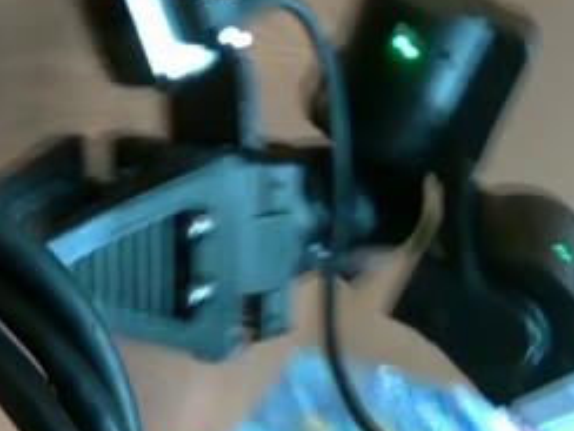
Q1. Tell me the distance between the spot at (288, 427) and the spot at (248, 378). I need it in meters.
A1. 0.341

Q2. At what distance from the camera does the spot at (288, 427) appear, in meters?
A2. 1.139

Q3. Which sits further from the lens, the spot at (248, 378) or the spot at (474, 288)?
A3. spot at (248, 378)

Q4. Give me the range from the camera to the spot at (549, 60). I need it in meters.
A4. 0.893

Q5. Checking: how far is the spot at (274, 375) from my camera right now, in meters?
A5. 0.936

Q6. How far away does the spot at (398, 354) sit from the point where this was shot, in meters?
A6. 1.061

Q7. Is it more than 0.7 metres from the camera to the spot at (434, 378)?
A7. Yep.

